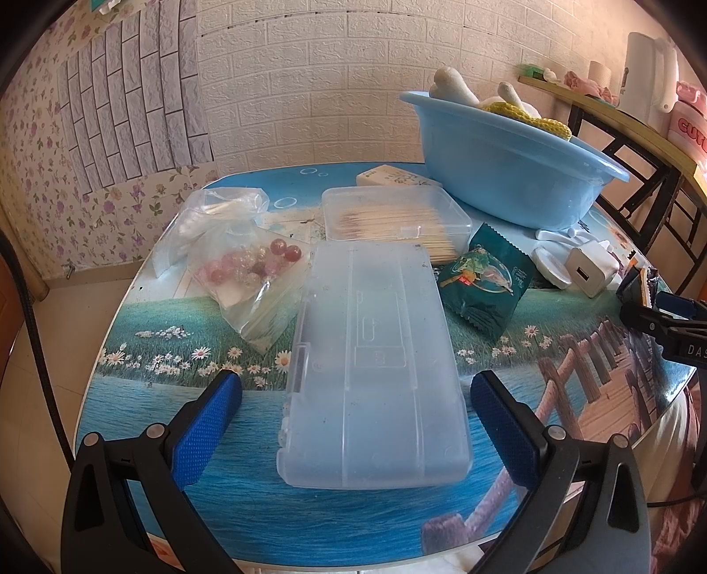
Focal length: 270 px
Distance from the green snack packet seen at [484, 283] to the blue basin seen at [504, 172]? Report lengths in m. Number only.
0.099
What is the distance between the camera and the blue basin seen at [504, 172]? Report lengths in m. Number only.
0.170
am i right that the green snack packet seen at [484, 283] is further from camera than pixel [371, 140]
No
Checking: how far is pixel [251, 258] from my camera right now? Report lengths in m. Number only.
0.153
depth from camera for pixel [418, 356]
Report lengths in m. Number only.
0.091
Which object has the greater depth, pixel [157, 252] or pixel [303, 213]?
pixel [303, 213]
What is the true 3D distance from pixel [157, 252] to pixel [303, 213]? Report lengths in m. Number only.
0.122
Give an estimate of the distance between pixel [418, 356] and pixel [251, 258]. Report lengths in m. Number only.
0.113
